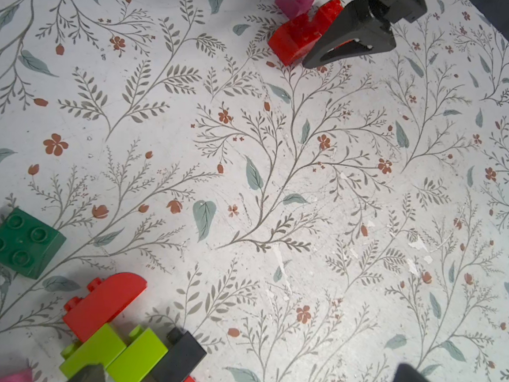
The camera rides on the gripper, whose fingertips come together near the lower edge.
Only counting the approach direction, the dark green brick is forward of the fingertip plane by 3.9 in.
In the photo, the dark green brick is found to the left of the gripper.
